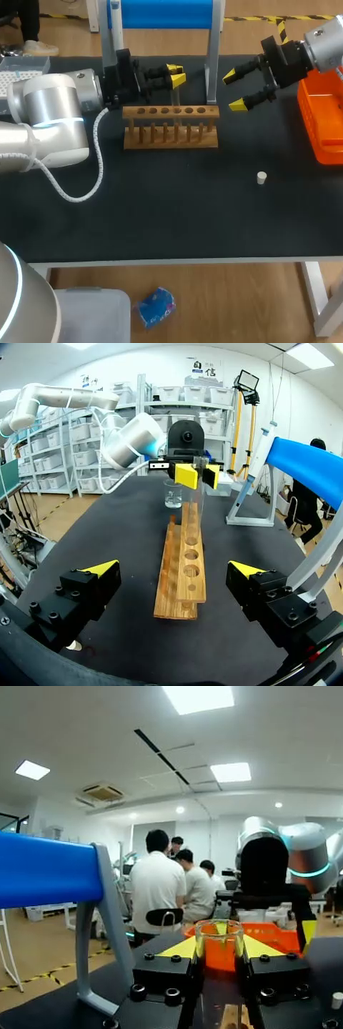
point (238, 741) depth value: 7 ft
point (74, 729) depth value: 6 ft
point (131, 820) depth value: 19 ft
